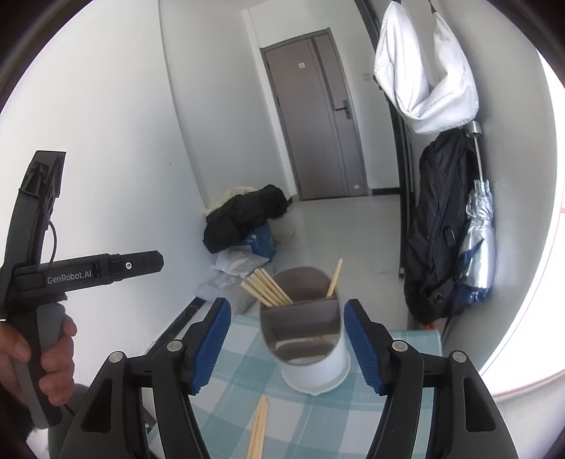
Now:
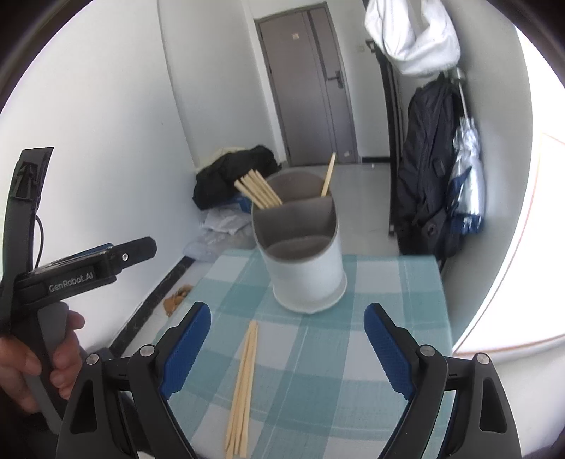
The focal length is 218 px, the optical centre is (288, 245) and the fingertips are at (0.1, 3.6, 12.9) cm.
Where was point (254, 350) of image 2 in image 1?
[264, 423]
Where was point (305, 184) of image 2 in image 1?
[311, 281]
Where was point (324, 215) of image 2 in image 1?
[329, 314]
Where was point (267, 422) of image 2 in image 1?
out of view
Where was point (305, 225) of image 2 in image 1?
[311, 321]
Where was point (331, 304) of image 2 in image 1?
[334, 386]
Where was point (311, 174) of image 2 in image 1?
[318, 269]
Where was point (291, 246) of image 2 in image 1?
[297, 345]
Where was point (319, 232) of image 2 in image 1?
[325, 328]
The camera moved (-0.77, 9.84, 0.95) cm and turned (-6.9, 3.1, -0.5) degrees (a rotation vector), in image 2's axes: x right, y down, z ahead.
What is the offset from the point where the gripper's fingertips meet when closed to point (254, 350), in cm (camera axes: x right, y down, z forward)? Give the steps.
Match in image 1: (264, 423)
Lens distortion: too large to triangulate
Depth ≈ 26.6 cm
Right of the camera ≈ -4.6 cm
Down from the camera ≈ 14.2 cm
Offset = (right, down, depth) − fingertips = (-4.6, 14.2, 26.6) − (0.1, 3.6, 12.9) = (-4.7, 10.6, 13.7) cm
Between the fingers? no
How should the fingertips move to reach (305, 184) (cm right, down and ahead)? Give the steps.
Match in image 1: (311, 281)
Lens distortion: small
Without the rotation = (311, 281) rotated by (6.9, -3.1, 0.5) degrees = (299, 254)
Shift in y = 254 − 184 = 70 px
Pixels from centre = 254 − 245 = 9 px
Depth = (focal length × move down − pixels from centre × move ahead) ÷ shift = (218 × 9.84 − 9 × 0.95) ÷ 70 = (2145.12 − 8.55) ÷ 70 = 2136.57 ÷ 70 = 30.5 cm
Right of the camera ≈ 2.5 cm
Down from the camera ≈ -8.7 cm
Offset = (right, down, depth) − fingertips = (2.5, -8.7, 30.5) − (0.1, 3.6, 12.9) = (2.4, -12.3, 17.6) cm
Between the fingers? no
